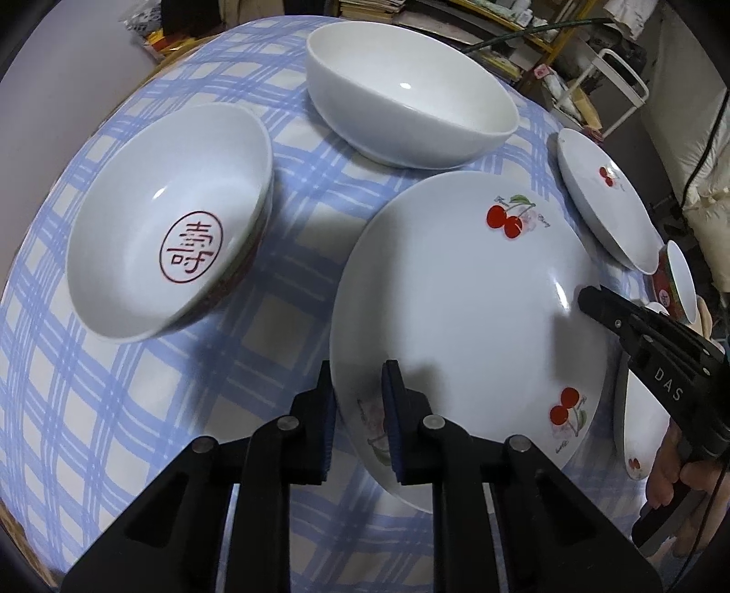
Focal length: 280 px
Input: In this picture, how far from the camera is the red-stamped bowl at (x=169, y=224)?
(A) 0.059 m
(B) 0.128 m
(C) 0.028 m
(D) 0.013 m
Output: (B) 0.128 m
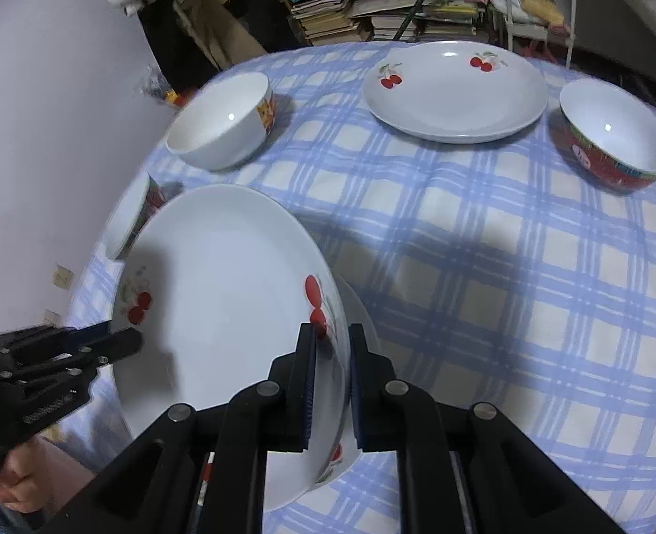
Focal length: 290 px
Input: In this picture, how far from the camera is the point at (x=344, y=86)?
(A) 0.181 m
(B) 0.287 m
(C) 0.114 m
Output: (B) 0.287 m
